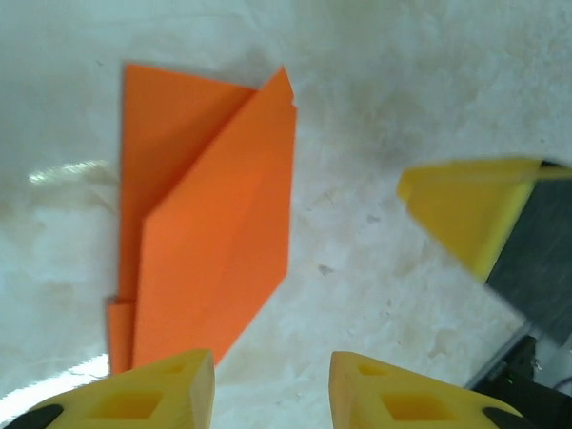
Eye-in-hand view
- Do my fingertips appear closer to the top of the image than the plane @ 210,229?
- No.
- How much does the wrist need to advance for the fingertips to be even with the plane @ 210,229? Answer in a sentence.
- In the gripper's forward direction, the gap from the tips to the plane @ 210,229 measures 10cm.
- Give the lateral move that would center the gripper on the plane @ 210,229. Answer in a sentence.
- Measured left/right from the fingertips, the plane @ 210,229 sits 3cm to the left.
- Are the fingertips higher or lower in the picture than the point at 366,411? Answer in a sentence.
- The fingertips are higher in the picture.
